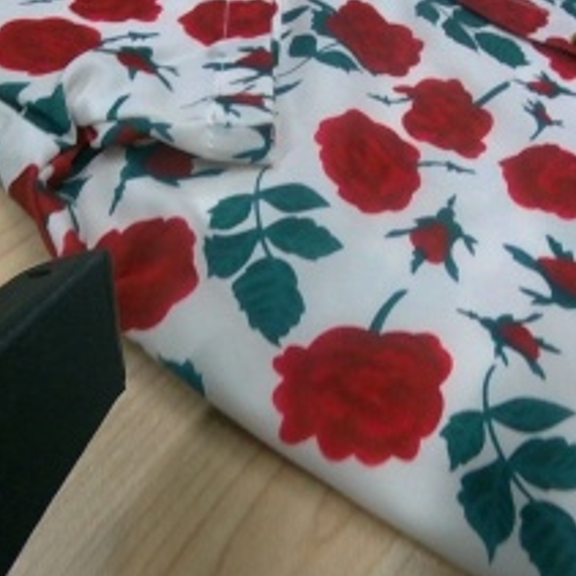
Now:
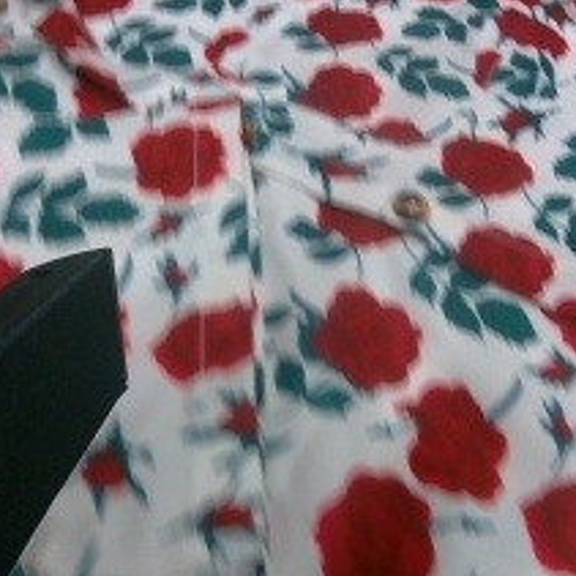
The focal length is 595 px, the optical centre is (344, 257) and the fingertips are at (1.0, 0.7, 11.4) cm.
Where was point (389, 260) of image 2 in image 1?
out of view
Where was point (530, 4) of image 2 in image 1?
out of view
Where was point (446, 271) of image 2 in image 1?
[449, 6]
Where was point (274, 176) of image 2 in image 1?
out of view
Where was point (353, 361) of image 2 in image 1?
[359, 47]
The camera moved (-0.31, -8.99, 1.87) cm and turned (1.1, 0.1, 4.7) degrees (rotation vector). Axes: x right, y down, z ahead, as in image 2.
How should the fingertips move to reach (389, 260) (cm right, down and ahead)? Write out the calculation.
In image 1: out of view, so can't triangulate
Depth ≈ 18.8 cm
Right of the camera = (x - centre x) × depth / focal length = (389 - 344) × 18.8 / 595 = 1.4 cm
Down from the camera = (y - centre y) × depth / focal length = (260 - 257) × 18.8 / 595 = 0.1 cm
Offset = (right, down, depth) - fingertips = (1.4, 0.1, 18.8) - (1.0, 0.7, 11.4) = (0.4, -0.6, 7.4) cm
If I closed now, would that point be between the fingertips? no
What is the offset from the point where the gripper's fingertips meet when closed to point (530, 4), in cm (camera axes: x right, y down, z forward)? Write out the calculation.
In image 1: out of view, so can't triangulate
Depth ≈ 29.2 cm
Right of the camera = (x - centre x) × depth / focal length = (530 - 344) × 29.2 / 595 = 9.1 cm
Down from the camera = (y - centre y) × depth / focal length = (4 - 257) × 29.2 / 595 = -12.4 cm
Offset = (right, down, depth) - fingertips = (9.1, -12.4, 29.2) - (1.0, 0.7, 11.4) = (8.1, -13.1, 17.8) cm
If I closed now, would that point be between the fingertips? no
